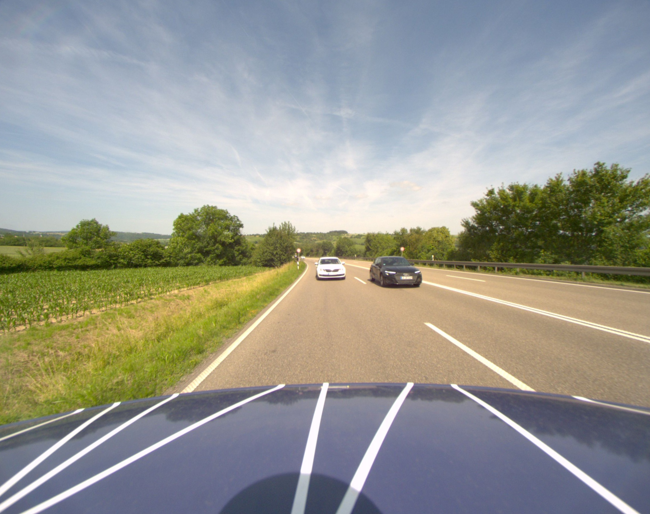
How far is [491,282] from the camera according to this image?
44.3 feet

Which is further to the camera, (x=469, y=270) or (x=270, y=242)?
(x=270, y=242)

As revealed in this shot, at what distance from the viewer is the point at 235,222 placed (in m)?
52.7

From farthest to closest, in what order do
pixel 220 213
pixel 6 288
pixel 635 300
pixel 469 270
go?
pixel 220 213 → pixel 469 270 → pixel 6 288 → pixel 635 300

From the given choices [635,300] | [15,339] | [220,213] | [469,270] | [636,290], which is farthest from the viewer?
[220,213]

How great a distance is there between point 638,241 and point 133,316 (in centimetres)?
2443

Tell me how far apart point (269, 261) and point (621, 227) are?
45.4m

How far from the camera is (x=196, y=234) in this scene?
143 feet

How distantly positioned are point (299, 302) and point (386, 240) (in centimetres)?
5229

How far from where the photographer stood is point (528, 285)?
487 inches

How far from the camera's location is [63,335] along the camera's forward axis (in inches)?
314

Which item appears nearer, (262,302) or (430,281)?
(262,302)

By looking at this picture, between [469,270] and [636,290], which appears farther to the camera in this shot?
[469,270]

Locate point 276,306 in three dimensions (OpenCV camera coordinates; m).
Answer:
(-1.64, 1.67, 8.48)

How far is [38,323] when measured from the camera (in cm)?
905

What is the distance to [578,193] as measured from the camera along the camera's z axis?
16.8m

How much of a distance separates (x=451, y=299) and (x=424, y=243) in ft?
99.8

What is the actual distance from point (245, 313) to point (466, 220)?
967 inches

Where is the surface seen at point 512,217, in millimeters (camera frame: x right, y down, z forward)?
(16096, -3338, 21357)

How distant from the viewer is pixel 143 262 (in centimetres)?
3501

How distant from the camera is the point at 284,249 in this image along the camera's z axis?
4863 cm

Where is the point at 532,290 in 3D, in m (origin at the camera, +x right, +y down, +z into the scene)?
(8.88, 1.42, 10.65)

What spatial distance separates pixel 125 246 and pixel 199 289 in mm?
21248
